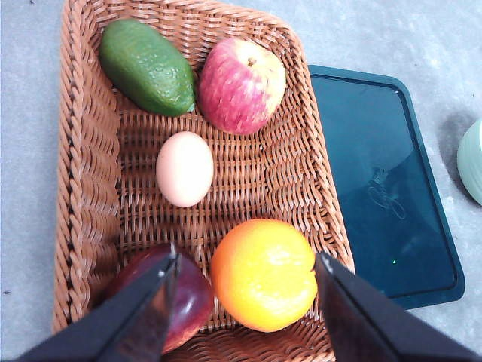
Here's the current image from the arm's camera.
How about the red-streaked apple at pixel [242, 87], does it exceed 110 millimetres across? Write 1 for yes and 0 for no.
0
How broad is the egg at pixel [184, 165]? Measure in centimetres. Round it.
4 centimetres
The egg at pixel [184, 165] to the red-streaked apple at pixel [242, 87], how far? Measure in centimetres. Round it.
7 centimetres
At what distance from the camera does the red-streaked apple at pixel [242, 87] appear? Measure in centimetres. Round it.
26 centimetres
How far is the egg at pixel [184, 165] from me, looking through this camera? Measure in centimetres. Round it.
25 centimetres
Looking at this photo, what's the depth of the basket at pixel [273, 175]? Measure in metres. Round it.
0.31 metres
